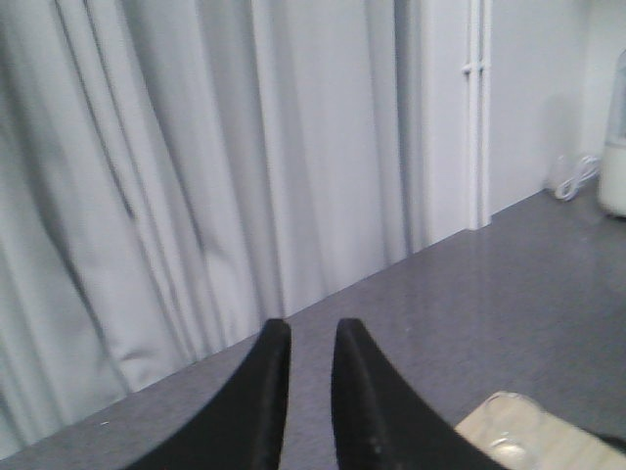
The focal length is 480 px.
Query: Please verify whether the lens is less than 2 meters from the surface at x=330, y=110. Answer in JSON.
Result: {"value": true}
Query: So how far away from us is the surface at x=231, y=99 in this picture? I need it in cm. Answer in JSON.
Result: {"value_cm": 65.3}
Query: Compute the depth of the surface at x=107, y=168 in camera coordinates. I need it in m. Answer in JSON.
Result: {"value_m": 0.537}
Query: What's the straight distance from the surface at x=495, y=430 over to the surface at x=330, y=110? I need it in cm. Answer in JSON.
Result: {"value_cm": 49.9}
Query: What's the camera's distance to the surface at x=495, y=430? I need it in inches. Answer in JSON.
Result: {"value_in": 20.1}
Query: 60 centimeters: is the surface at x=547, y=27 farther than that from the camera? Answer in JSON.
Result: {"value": true}
